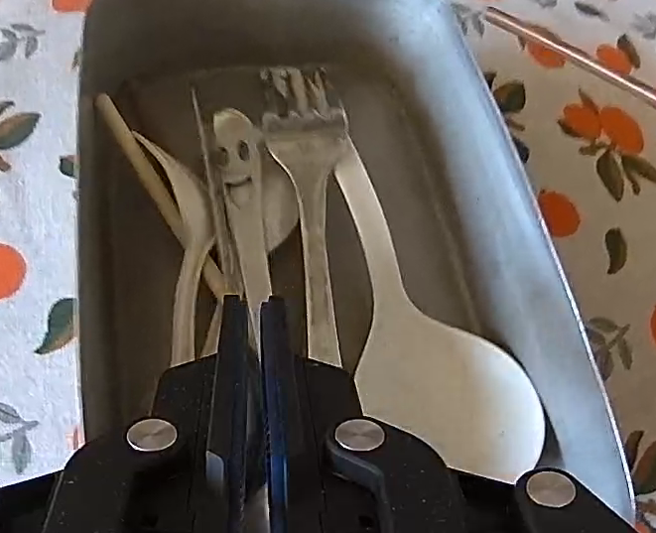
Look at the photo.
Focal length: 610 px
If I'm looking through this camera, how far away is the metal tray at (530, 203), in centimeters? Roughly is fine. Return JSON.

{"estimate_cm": 16}

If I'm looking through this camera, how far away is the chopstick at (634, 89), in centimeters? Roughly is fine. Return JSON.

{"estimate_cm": 27}

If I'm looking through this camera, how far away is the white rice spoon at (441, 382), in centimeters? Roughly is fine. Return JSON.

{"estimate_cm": 17}

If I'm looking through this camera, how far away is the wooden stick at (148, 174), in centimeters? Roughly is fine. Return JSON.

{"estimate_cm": 18}

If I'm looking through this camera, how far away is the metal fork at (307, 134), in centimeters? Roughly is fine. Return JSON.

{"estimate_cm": 20}

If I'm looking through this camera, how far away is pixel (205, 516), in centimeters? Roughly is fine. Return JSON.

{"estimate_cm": 7}

